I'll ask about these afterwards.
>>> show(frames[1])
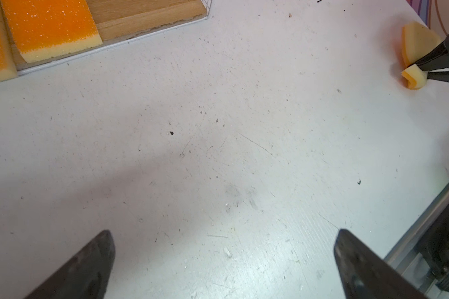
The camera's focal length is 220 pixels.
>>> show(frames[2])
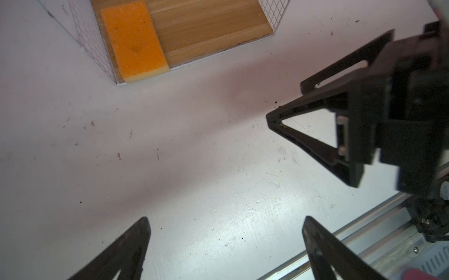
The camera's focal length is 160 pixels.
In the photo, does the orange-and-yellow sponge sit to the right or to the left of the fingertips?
left

